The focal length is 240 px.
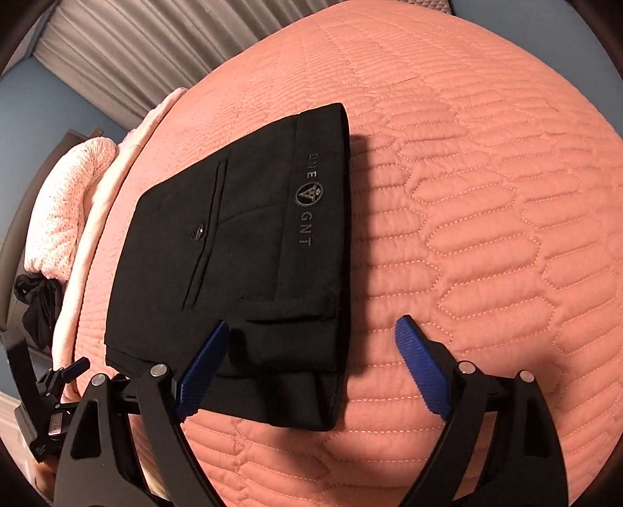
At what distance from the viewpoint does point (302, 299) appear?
12.7cm

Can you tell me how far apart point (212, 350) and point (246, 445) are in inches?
4.54

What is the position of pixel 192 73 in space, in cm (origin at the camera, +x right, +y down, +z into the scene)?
(-89.9, -134.9, 126.0)

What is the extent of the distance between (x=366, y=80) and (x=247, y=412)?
393 mm

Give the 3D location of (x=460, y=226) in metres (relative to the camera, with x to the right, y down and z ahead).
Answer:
(0.102, -0.018, 0.140)

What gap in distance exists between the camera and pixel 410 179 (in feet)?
0.569

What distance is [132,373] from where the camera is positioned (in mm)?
165

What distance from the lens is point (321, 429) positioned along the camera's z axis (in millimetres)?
110

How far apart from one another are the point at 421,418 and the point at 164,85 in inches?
87.38

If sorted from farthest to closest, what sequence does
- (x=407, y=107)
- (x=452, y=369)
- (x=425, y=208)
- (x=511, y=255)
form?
(x=407, y=107) → (x=425, y=208) → (x=511, y=255) → (x=452, y=369)

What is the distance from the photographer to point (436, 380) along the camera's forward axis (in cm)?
7.1

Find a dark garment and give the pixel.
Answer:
(39, 307)

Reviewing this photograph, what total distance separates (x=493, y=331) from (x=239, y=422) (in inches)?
7.52

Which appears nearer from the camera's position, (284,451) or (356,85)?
(284,451)

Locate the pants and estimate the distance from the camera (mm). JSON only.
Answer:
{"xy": [241, 249], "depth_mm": 183}

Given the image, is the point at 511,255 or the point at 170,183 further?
the point at 170,183

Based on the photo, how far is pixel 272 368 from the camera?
128 mm

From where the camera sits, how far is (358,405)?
4.82 inches

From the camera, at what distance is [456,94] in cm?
18.5
